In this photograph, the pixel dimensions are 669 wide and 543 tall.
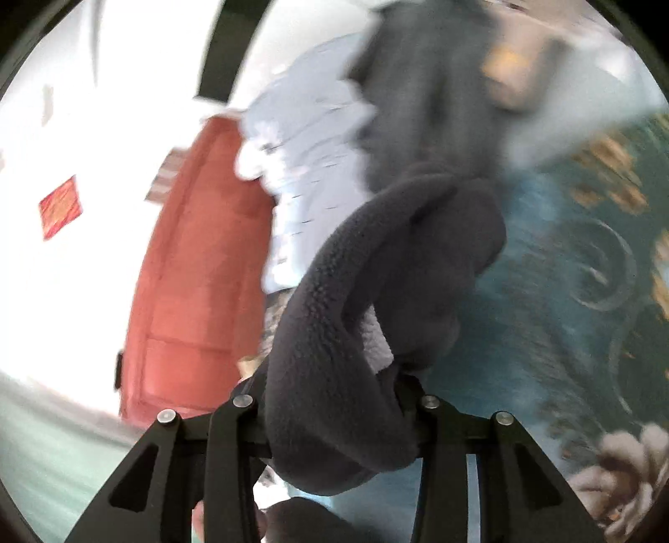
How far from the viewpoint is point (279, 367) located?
0.075m

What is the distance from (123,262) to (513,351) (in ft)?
4.791

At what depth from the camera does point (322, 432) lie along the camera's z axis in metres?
0.065

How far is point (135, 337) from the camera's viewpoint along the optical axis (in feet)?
2.794

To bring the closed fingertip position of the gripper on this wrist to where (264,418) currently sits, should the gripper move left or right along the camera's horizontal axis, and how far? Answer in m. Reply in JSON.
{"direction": "left", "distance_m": 0.023}

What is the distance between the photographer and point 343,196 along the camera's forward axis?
529mm

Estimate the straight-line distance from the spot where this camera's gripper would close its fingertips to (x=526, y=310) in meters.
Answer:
0.214

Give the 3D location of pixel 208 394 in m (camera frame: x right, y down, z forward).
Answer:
(-0.531, 0.452, 0.933)

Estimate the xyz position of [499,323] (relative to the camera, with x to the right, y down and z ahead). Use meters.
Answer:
(0.179, 0.039, 0.236)

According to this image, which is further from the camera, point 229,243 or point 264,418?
point 229,243

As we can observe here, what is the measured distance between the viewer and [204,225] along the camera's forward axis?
3.391ft

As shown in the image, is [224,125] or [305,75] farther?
[224,125]

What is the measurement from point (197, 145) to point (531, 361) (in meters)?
1.503

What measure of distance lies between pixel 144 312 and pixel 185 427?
111.1 centimetres

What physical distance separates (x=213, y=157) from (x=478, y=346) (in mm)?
1352

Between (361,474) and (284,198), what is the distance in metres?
0.878

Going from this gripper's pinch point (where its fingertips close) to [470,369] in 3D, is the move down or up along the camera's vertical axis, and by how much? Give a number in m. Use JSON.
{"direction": "down", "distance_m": 0.057}

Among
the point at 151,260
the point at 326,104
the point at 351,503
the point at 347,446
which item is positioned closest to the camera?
the point at 347,446

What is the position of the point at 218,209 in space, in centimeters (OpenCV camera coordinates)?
(-53.1, -36.3, 107.0)

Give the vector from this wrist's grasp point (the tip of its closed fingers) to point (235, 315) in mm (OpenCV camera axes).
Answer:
(-421, 82, 919)

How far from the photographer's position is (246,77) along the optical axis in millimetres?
1081

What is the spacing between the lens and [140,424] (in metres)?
0.785

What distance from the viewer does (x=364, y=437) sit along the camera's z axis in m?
0.063

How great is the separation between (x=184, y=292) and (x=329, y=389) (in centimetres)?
109.1

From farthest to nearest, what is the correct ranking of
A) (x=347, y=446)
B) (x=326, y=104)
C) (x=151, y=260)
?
(x=151, y=260)
(x=326, y=104)
(x=347, y=446)

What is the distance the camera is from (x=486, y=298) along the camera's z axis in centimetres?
25.6

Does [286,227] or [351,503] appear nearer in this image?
[351,503]
